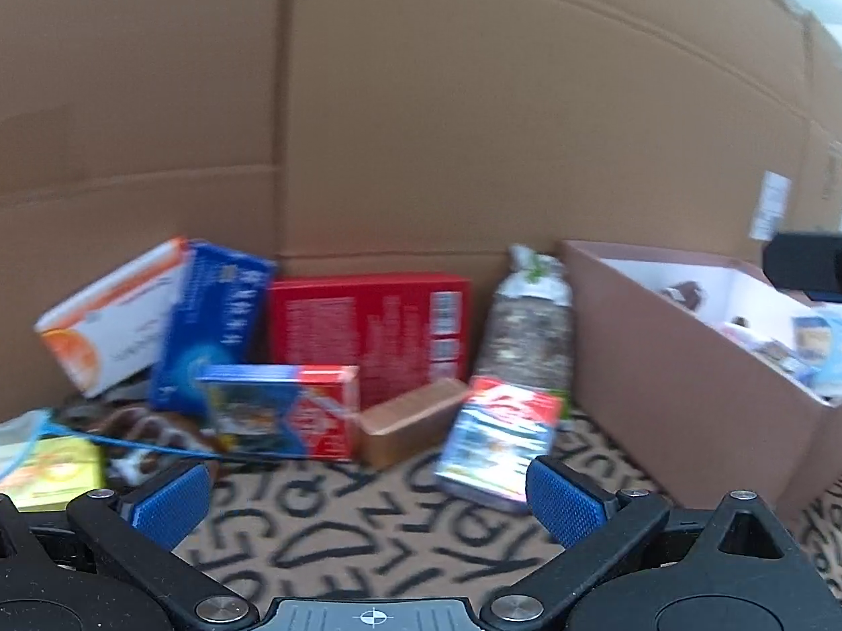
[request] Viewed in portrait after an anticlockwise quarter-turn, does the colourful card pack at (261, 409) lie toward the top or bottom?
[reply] bottom
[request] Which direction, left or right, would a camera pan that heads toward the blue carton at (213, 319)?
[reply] left
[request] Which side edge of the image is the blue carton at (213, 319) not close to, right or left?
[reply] right
